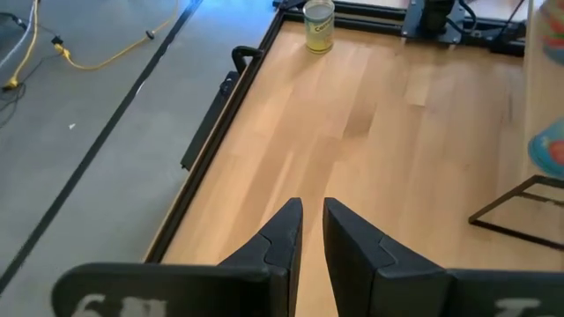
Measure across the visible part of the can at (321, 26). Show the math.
True span ≈ 6.1 cm
Endpoints: (306, 26), (333, 26)
Span in pixels = 333 − 306 = 27 px
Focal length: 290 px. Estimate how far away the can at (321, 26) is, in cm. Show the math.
Distance = focal length × true span / span in pixels = 290 × 6.1 / 27 = 65.5 cm
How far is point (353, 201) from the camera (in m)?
0.522
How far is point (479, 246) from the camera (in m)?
0.460
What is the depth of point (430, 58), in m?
0.643
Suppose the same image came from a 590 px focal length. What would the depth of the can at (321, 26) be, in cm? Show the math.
Distance = focal length × true span / span in pixels = 590 × 6.1 / 27 = 133.3 cm
